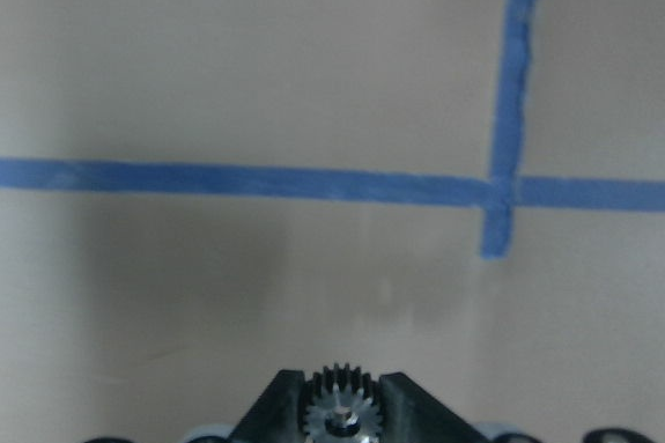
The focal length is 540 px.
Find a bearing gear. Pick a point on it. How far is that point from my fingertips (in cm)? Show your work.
Where the fingertips would meet: pixel (339, 395), depth ~ 16.0 cm
Bearing gear: pixel (342, 418), depth ~ 14.0 cm
Ahead = object depth - fingertip depth = 14.0 - 16.0 = -2.0 cm
Right of the fingertips ~ -0.1 cm
Down from the fingertips ~ -0.2 cm
Straight-line distance = sqrt(ahead**2 + right**2 + down**2) = sqrt((-2.0)**2 + (-0.1)**2 + (-0.2)**2) = 2.0 cm
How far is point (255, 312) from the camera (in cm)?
18.3
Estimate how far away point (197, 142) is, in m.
0.169
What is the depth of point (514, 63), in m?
0.161
